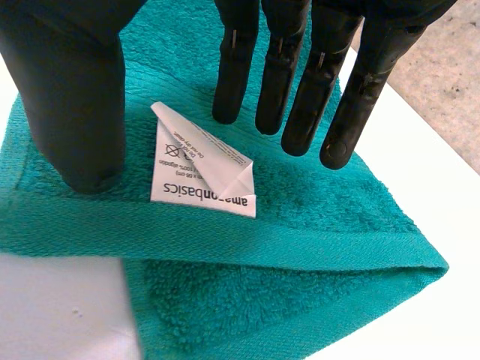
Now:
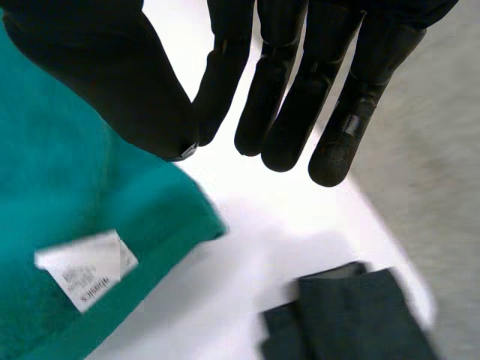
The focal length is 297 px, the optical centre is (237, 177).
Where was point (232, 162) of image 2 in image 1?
[388, 123]
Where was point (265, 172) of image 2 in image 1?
[417, 139]
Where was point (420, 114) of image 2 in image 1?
out of view
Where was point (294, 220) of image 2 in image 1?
[469, 195]
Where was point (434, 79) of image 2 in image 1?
out of view
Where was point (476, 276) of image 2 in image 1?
out of view
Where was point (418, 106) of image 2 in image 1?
out of view
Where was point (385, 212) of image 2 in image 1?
out of view
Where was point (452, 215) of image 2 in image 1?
out of view
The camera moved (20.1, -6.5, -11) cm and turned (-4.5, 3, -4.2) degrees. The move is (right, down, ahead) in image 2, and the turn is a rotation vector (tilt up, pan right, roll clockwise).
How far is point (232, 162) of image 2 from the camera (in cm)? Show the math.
Same point in image 1: (388, 123)
Lens distortion: small
Corrected for the turn = (388, 123) rotated by (4.5, -3, 4.2) degrees = (375, 111)
Shift in x = 375 - 232 = 143 px
Pixels from centre = 375 - 237 = 138 px
Depth = (focal length * move right - pixels from centre * move ahead) / shift = (297 * 20.1 - 138 * (-11)) / 143 = (5969.7 - (-1518)) / 143 = 7487.7 / 143 = 52.4 cm
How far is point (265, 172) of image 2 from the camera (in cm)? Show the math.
Same point in image 1: (417, 139)
Lens distortion: small
Corrected for the turn = (417, 139) rotated by (4.5, -3, 4.2) degrees = (401, 129)
Shift in x = 401 - 265 = 136 px
Pixels from centre = 401 - 237 = 164 px
Depth = (focal length * move right - pixels from centre * move ahead) / shift = (297 * 20.1 - 164 * (-11)) / 136 = (5969.7 - (-1804)) / 136 = 7773.7 / 136 = 57.2 cm
